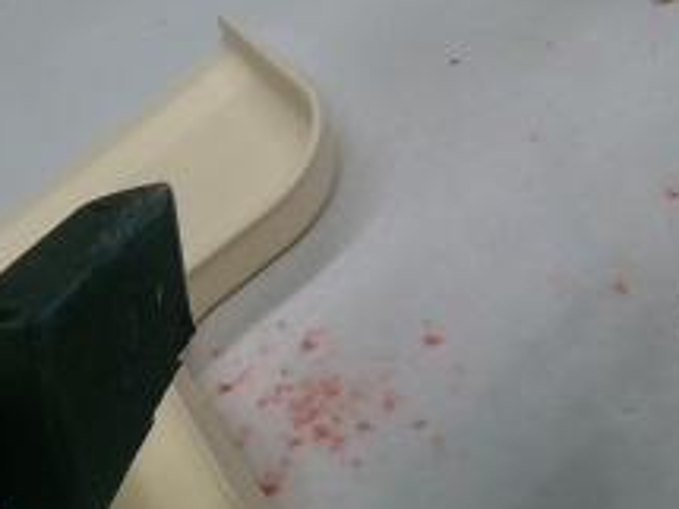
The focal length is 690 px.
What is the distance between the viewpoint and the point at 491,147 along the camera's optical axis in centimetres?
19.2

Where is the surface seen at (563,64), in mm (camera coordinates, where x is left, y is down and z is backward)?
(-67, -56, -199)

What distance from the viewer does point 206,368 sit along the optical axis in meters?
0.186

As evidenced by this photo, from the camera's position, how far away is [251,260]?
190 mm

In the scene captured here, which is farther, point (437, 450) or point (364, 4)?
point (364, 4)

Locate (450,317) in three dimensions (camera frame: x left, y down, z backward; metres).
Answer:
(-0.028, 0.016, -0.167)

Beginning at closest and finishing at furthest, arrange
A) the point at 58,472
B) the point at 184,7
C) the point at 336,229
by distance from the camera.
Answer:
the point at 58,472 → the point at 336,229 → the point at 184,7

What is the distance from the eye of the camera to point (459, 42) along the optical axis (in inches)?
8.71

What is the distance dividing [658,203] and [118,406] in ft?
0.440

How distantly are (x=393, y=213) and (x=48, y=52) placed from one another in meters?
0.203

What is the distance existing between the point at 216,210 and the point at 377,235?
0.056m

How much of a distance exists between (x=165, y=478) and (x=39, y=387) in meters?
0.105

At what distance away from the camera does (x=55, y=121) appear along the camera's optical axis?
0.282m

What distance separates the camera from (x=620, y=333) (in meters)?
0.148

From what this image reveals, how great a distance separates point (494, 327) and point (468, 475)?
0.036 metres

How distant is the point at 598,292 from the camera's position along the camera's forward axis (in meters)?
0.156

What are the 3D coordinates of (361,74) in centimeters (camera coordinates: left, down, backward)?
(-0.8, -6.0, -23.0)

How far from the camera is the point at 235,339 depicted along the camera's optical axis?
0.616ft

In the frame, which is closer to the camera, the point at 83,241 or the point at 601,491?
the point at 83,241

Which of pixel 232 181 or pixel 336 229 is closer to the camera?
pixel 336 229

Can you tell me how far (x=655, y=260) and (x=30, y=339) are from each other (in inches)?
5.28

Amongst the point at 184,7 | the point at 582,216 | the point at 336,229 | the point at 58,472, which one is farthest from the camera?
the point at 184,7

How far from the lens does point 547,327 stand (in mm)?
156
